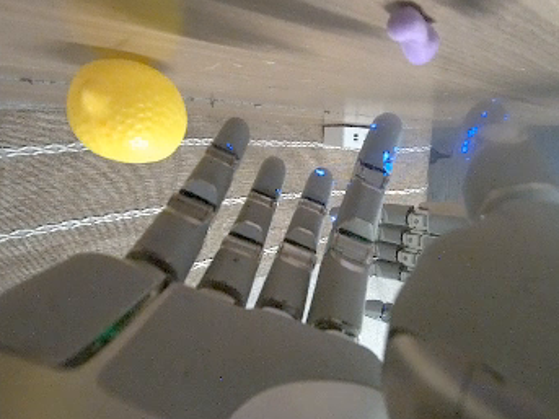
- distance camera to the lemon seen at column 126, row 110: 202 mm
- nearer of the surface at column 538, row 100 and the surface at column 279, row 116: The surface at column 538, row 100
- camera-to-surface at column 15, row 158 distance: 532 mm
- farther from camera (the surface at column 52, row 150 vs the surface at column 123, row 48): The surface at column 52, row 150
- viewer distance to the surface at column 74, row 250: 581 mm
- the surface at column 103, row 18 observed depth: 156 mm
